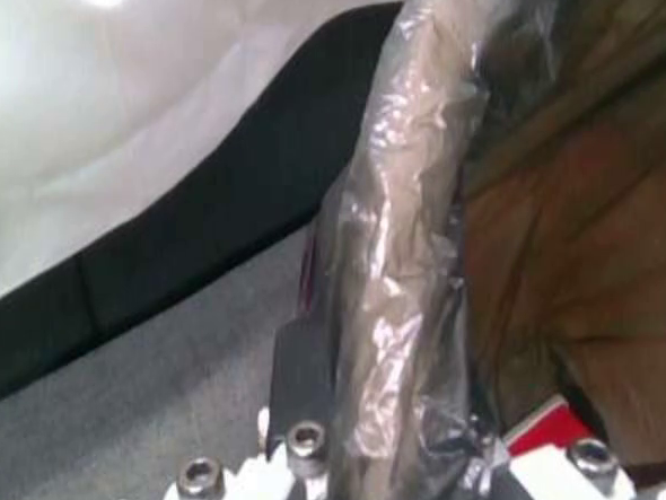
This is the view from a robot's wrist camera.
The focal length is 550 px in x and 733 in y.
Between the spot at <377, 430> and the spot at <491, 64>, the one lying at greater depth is the spot at <491, 64>.
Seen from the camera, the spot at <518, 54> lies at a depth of twelve centimetres.
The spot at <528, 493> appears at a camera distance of eight centimetres.
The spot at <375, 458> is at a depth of nine centimetres.
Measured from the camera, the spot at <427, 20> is eleven centimetres away.
